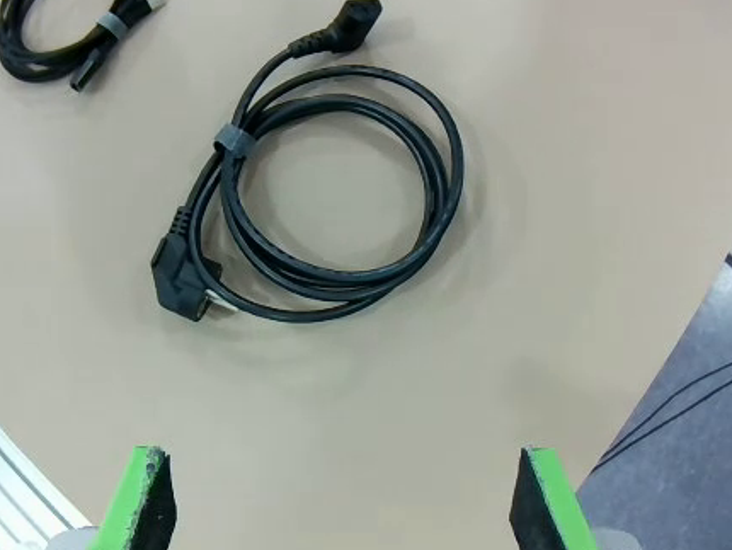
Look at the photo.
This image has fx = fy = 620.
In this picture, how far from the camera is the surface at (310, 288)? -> 338 mm
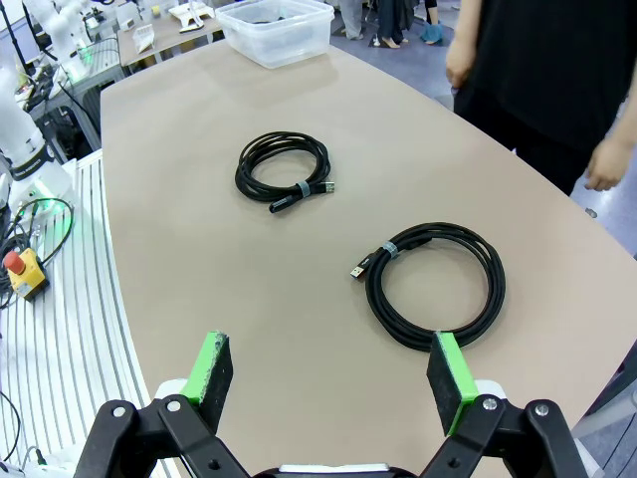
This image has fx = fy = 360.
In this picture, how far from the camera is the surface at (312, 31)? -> 706 mm
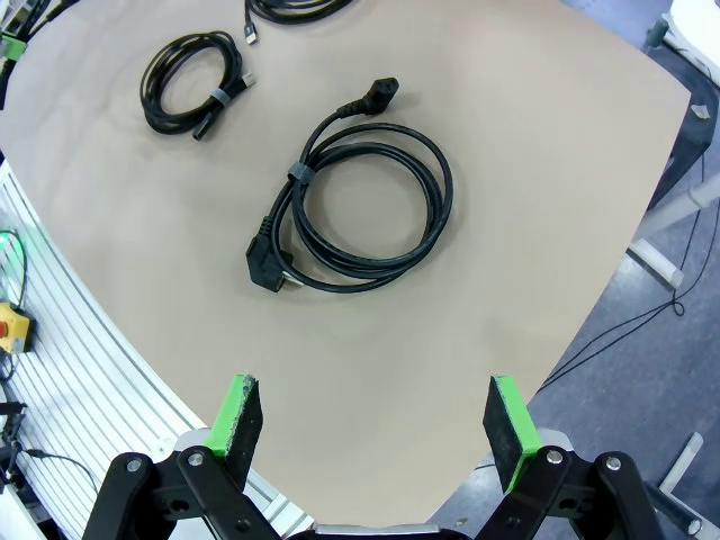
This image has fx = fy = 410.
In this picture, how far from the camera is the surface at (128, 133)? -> 426 mm
